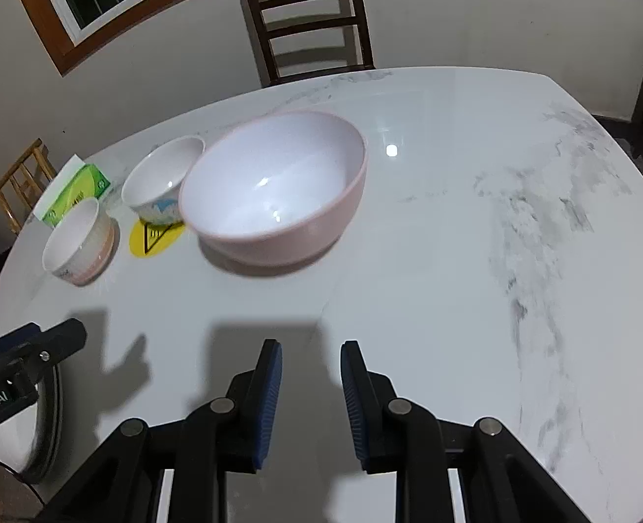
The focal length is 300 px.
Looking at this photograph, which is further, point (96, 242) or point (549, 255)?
point (96, 242)

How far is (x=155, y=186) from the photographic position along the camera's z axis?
1.094 ft

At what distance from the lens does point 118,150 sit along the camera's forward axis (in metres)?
0.522

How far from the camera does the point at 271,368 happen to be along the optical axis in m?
0.097

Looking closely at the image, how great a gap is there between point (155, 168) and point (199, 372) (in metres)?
0.259

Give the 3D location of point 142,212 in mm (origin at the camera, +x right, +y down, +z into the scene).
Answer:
(-188, -53, 276)

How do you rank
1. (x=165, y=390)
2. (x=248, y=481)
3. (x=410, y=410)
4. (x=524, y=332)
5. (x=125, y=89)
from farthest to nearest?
1. (x=125, y=89)
2. (x=165, y=390)
3. (x=524, y=332)
4. (x=248, y=481)
5. (x=410, y=410)

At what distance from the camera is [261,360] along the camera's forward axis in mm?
102

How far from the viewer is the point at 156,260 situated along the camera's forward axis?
0.986ft

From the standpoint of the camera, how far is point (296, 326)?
228 mm

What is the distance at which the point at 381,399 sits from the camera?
8.0cm

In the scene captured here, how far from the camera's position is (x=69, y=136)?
953 mm

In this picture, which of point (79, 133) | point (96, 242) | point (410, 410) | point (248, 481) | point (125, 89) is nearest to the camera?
point (410, 410)

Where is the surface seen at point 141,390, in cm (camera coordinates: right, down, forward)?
(-15.9, 11.5, 21.6)

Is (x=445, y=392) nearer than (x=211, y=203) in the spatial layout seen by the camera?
Yes

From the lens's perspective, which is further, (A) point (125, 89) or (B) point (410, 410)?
(A) point (125, 89)

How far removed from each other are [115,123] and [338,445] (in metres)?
1.404

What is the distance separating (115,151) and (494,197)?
0.706 metres

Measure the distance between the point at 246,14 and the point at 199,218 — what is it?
974 mm

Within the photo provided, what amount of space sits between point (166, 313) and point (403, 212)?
0.794 feet

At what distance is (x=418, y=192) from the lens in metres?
0.282

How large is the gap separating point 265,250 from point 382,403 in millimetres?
134

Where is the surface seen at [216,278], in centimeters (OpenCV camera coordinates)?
(-9.8, 1.6, 26.9)
